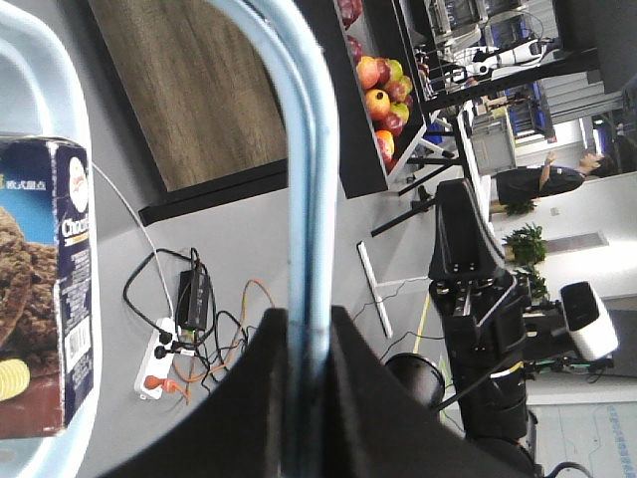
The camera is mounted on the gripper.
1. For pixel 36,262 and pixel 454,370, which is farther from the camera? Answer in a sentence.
Pixel 454,370 sits farther back.
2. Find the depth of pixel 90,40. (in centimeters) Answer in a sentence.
I'd estimate 128.2 centimeters.
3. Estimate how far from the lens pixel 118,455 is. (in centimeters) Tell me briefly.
119.0 centimeters, roughly.
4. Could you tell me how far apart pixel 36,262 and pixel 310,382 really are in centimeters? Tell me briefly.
Around 14.5 centimeters, point to point.
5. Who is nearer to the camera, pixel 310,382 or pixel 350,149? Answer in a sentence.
That would be pixel 310,382.
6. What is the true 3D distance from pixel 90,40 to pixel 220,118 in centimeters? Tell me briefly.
40.7 centimeters or so.
